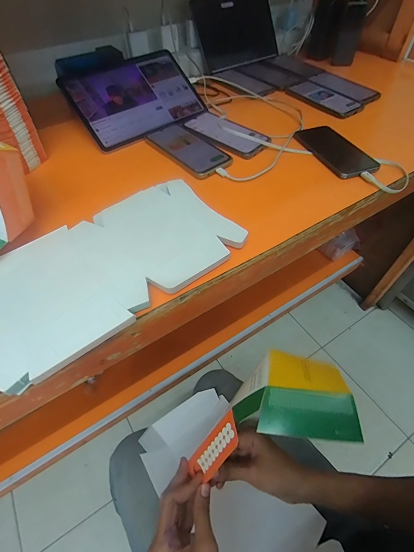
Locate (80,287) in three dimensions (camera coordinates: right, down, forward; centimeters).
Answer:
(-14.6, 1.3, 32.6)

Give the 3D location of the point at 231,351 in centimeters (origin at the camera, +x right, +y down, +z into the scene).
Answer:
(9.9, 30.3, 113.5)

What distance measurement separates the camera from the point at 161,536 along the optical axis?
28.1 centimetres

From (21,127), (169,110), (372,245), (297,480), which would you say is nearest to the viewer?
(297,480)

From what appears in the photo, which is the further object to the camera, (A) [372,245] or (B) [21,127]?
(A) [372,245]

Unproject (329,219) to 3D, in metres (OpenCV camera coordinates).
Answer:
(0.181, -0.084, 0.419)

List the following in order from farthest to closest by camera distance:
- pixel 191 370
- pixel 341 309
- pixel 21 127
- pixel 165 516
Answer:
pixel 341 309 > pixel 191 370 > pixel 21 127 > pixel 165 516

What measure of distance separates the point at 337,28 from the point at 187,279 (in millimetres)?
842

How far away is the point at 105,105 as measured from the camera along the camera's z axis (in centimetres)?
53.2

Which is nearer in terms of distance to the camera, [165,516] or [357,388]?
[165,516]

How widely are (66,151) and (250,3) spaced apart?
2.198 feet

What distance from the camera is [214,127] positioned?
1.767 ft

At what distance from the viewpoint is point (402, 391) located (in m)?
1.03

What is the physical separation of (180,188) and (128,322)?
22.7 centimetres

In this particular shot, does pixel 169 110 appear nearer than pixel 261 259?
No

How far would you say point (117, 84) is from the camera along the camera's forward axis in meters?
0.55

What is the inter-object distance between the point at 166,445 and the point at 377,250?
1029mm

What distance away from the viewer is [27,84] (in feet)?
2.20

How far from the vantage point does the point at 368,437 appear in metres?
0.93

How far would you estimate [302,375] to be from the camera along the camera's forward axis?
1.105 feet

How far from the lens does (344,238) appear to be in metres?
1.10

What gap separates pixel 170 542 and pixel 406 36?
3.701 feet

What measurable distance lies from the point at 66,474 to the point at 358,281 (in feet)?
4.35
